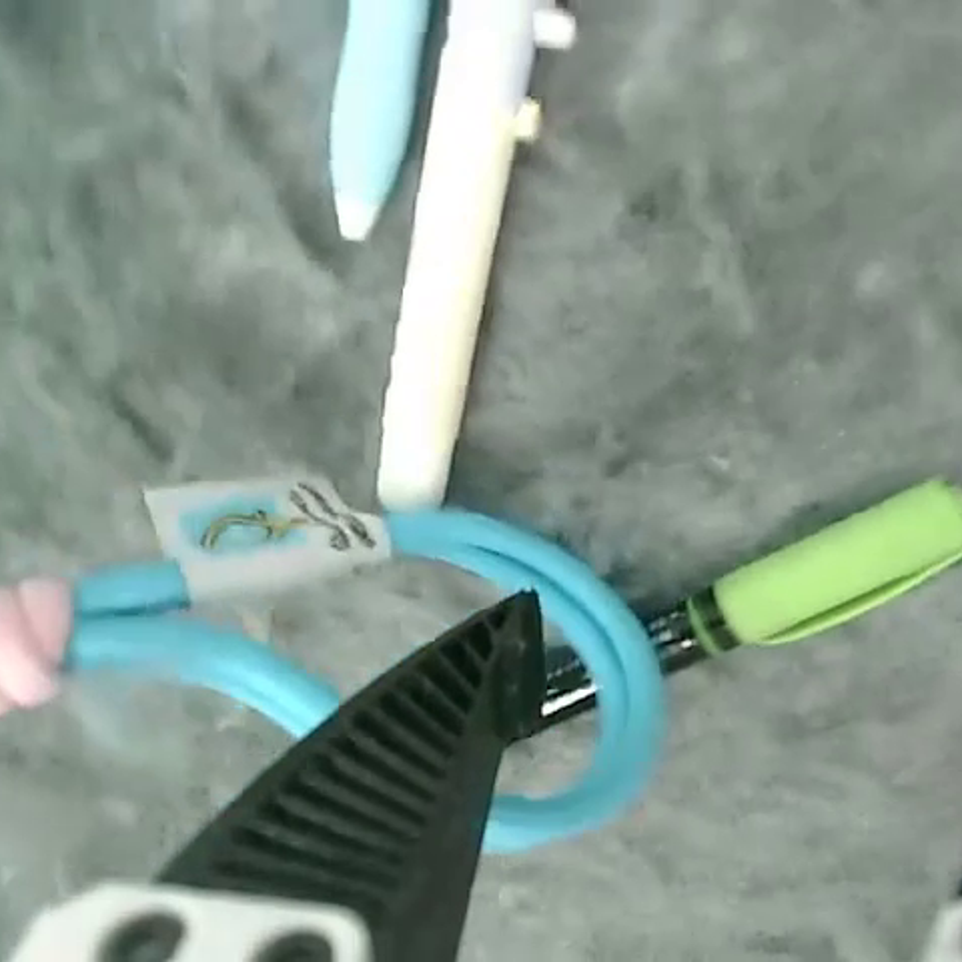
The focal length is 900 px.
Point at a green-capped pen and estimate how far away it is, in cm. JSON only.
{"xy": [836, 572], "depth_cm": 14.4}
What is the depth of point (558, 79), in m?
0.13
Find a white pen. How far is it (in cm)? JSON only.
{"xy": [457, 263], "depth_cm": 13.7}
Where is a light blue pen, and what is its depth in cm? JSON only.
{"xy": [379, 103], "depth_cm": 13.2}
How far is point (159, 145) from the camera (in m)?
0.14
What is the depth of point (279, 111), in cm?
13.6
